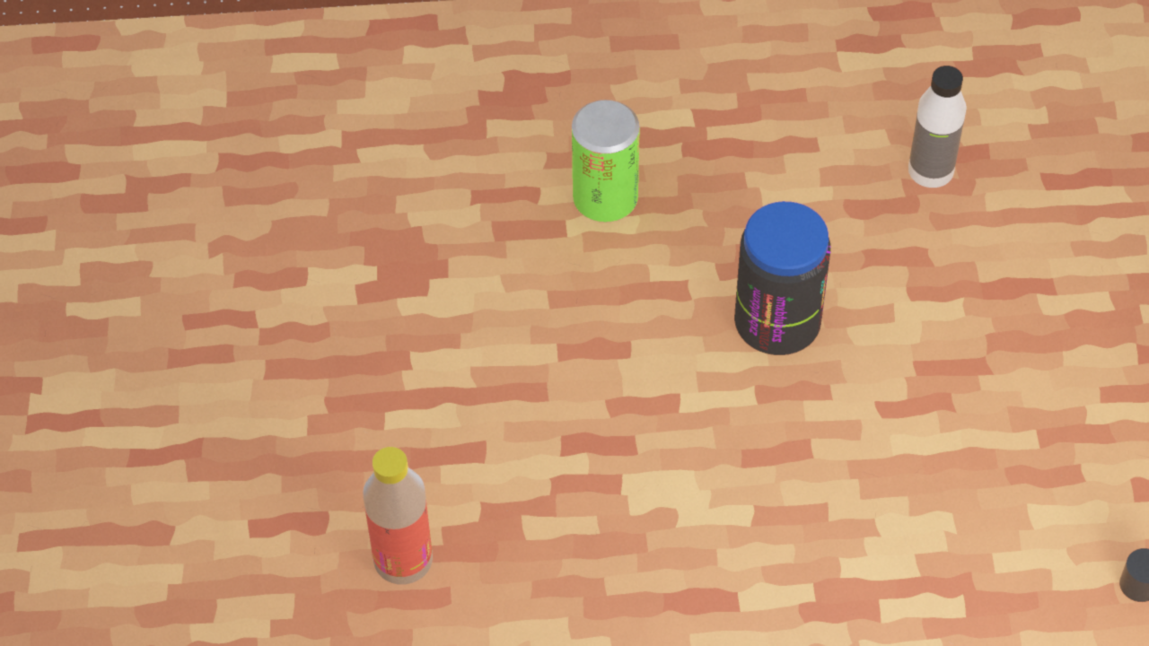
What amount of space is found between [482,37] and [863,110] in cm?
41.1

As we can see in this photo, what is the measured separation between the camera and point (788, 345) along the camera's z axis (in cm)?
242.0

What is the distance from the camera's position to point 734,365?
2434mm

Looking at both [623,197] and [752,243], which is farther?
[623,197]

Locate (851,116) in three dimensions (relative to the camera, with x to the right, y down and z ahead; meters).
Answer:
(0.287, -0.214, 2.603)

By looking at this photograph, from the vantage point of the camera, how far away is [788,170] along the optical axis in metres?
2.564

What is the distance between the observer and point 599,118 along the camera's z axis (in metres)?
2.449

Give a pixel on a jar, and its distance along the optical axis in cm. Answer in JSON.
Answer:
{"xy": [782, 278], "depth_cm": 233.0}

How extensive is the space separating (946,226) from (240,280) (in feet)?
2.323

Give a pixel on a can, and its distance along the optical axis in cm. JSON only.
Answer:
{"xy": [605, 161], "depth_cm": 244.1}

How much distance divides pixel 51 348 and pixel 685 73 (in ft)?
2.340

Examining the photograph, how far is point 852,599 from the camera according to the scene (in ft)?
7.520

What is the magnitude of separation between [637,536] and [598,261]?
12.33 inches

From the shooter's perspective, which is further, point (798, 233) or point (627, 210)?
point (627, 210)

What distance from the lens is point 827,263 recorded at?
234.5cm

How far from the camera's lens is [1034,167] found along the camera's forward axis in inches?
100.94

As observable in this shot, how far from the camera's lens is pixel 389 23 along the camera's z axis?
8.786 feet

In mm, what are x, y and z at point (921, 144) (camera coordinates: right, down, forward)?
(346, -178, 2505)
